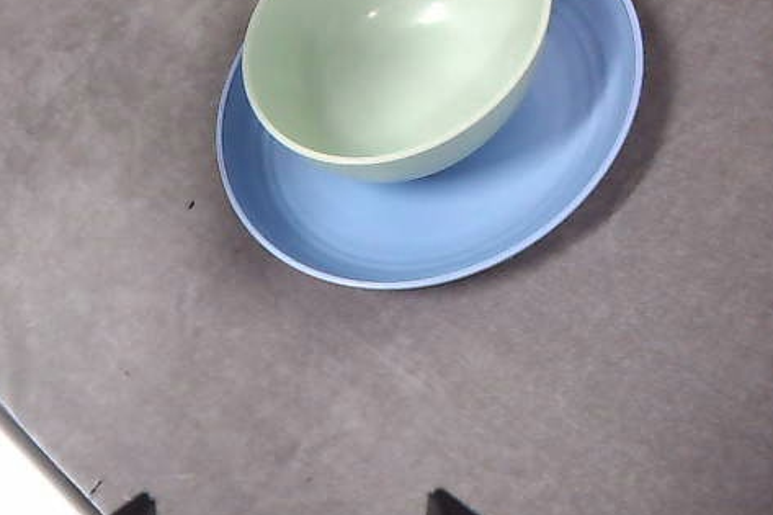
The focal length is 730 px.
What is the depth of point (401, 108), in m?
0.371
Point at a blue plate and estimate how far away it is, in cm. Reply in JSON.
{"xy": [440, 228], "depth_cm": 34.6}
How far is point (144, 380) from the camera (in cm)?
38.3
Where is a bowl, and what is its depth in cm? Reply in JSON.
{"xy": [389, 59], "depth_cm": 38.0}
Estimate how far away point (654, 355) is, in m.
0.296
